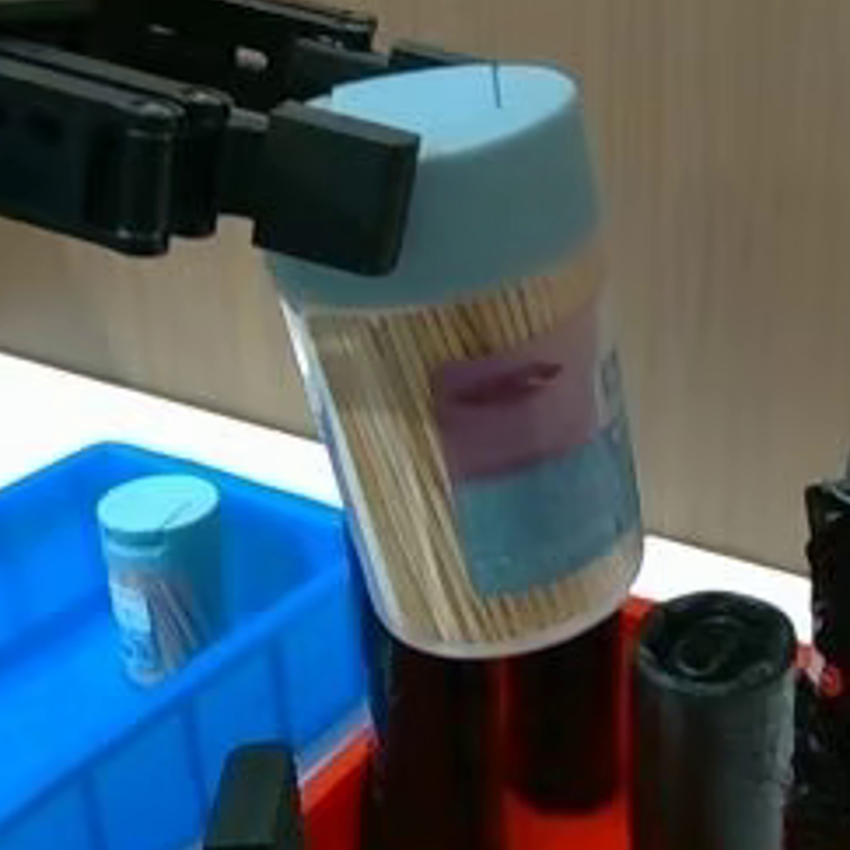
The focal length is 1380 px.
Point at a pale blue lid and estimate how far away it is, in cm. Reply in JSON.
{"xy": [505, 173], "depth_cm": 18.3}
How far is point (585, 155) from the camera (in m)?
0.197
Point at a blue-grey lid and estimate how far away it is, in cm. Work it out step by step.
Location: (148, 508)
Endpoints: (99, 512), (215, 512)
Span in pixels = 215 - 99 = 116 px
True span ≈ 4.7 cm
Distance from the camera = focal length × true span / span in pixels = 1380 × 4.7 / 116 = 55.9 cm
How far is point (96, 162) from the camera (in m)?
0.163
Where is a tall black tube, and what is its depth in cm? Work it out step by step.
Location: (715, 655)
Endpoints: (632, 820), (782, 824)
Span in pixels = √((782 - 632)² + (824 - 820)²) = 150 px
True span ≈ 3.7 cm
Distance from the camera = focal length × true span / span in pixels = 1380 × 3.7 / 150 = 34.0 cm
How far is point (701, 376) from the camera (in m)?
0.673
